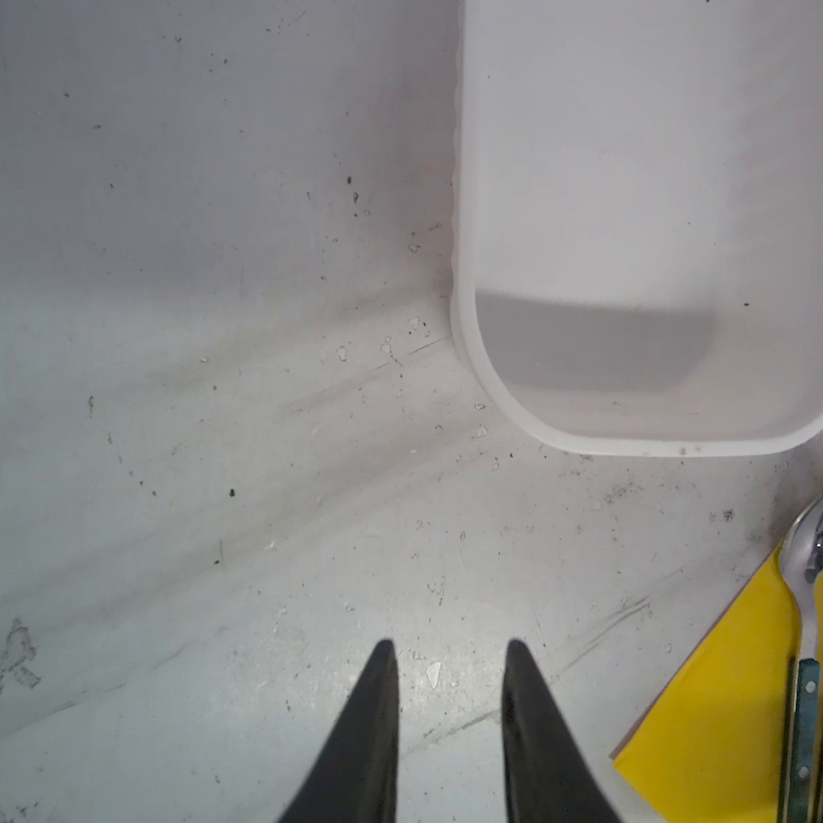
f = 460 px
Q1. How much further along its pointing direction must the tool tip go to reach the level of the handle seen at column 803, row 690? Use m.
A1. 0.094 m

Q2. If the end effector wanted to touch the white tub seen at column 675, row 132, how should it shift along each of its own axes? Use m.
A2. 0.110 m to the right, 0.098 m up and 0.193 m forward

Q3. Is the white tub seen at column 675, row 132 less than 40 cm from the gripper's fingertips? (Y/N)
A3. Y

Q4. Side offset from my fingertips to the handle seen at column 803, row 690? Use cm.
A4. 19.0 cm to the right

